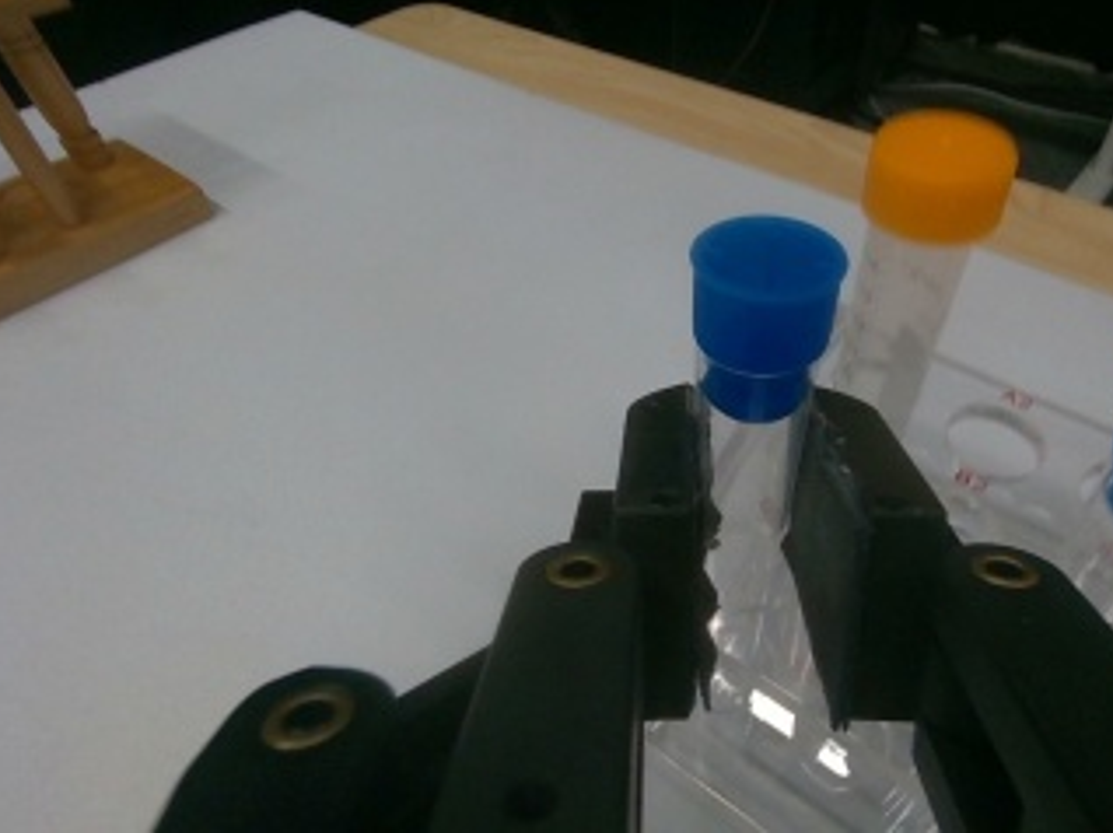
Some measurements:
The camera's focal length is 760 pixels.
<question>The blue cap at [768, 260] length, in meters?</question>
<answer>My estimate is 0.018 m.</answer>
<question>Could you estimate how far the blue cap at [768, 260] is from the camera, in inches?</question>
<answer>About 2.6 in.</answer>
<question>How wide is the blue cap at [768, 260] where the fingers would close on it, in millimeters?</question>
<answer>Somewhere near 12 mm.</answer>
